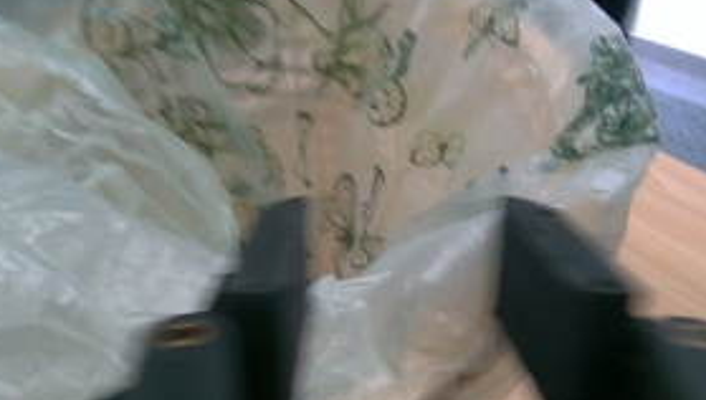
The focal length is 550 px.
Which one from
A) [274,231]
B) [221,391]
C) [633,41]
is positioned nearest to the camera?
[221,391]

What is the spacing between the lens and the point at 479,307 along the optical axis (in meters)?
0.10

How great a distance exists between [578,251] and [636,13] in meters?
2.03

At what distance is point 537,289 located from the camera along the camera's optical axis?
0.272ft

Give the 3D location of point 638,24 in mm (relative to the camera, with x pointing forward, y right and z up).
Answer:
(1810, 943, 580)

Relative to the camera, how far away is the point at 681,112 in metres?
1.67

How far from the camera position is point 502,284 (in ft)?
0.32

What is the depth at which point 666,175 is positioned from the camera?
20.44 inches

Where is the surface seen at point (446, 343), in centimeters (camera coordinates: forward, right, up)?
(10.4, 1.8, -2.7)

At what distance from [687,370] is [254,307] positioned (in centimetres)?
5.3

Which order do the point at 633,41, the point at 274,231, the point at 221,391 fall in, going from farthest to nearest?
the point at 633,41, the point at 274,231, the point at 221,391

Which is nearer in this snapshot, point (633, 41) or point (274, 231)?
point (274, 231)

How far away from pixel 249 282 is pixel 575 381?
0.152 ft

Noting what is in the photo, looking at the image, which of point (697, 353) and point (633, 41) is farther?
point (633, 41)

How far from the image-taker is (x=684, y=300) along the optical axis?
41.2cm

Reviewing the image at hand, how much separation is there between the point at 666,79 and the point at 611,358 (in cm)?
204.3

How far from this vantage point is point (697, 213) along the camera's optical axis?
47.7cm

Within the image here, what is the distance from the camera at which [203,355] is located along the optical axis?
0.06 meters

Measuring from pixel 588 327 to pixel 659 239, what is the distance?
45.1cm

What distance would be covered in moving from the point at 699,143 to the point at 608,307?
69.66 inches

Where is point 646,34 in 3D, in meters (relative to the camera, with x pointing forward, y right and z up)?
(1.811, 0.969, 0.547)

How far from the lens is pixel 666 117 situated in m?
1.66
